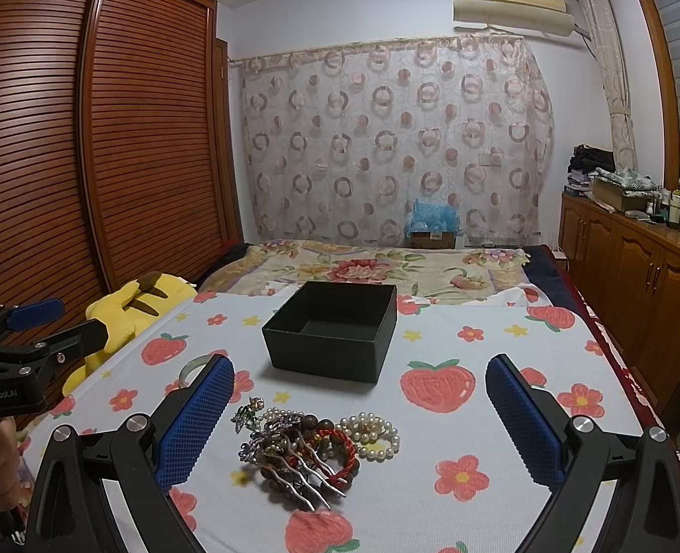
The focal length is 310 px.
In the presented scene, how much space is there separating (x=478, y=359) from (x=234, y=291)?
95.9 centimetres

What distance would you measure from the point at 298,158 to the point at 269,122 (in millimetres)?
386

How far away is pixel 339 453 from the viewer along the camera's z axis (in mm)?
225

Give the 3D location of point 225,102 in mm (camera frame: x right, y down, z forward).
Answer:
(-917, -1340, 2017)

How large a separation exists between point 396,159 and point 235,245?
1.25 meters

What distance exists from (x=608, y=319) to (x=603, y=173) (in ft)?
2.62

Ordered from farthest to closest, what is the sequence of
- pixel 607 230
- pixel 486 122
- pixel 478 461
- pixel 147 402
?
pixel 486 122, pixel 607 230, pixel 147 402, pixel 478 461

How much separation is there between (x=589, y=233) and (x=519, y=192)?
0.59m

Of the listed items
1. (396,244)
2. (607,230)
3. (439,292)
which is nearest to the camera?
(439,292)

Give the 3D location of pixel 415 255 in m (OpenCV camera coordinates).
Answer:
(0.350, -0.096, 1.411)

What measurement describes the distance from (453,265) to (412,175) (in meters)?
1.01

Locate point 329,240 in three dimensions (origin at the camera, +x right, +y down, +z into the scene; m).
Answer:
(-0.082, -0.274, 2.373)

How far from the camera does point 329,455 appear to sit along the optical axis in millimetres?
231

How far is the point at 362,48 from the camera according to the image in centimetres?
174.5

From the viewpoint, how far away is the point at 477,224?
2020mm

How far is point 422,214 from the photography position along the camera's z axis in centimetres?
208.8

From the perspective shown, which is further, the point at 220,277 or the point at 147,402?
the point at 220,277

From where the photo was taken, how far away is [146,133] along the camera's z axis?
2.900 ft

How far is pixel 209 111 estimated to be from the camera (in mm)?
1211

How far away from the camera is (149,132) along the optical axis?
900 mm

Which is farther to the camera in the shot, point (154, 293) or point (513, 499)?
point (154, 293)

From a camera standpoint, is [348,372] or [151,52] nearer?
[348,372]

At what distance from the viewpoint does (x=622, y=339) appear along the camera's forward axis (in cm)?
102.7
